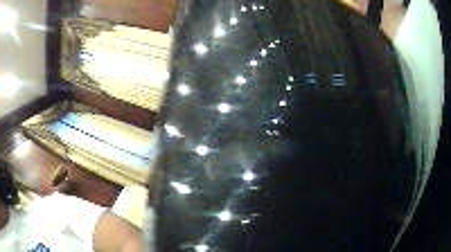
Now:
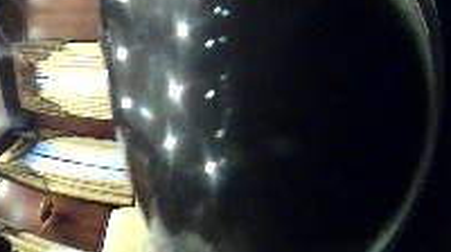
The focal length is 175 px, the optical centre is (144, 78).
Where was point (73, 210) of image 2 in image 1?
[86, 183]
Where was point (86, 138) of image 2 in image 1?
[118, 120]
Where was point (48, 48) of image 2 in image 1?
[98, 27]
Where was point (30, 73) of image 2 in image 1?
[76, 47]
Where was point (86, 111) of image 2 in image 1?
[124, 94]
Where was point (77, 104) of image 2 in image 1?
[117, 86]
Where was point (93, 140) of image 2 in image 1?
[124, 124]
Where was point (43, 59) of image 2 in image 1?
[92, 37]
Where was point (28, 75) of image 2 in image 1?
[73, 49]
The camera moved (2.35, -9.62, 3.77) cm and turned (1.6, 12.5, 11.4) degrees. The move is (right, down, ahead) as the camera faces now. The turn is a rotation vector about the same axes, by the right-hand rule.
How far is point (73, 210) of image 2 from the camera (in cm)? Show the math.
Same point in image 1: (86, 183)
Lens distortion: too large to triangulate
Depth by eye ≈ 240.5 cm
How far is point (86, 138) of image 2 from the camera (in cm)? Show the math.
Same point in image 1: (118, 120)
Lens distortion: small
Without the rotation = (118, 120) rotated by (-1.6, -12.5, -11.4) degrees = (87, 136)
Parallax in y = 136 - 138 = -2 px, too small to triangulate
Depth by eye ≈ 390.2 cm
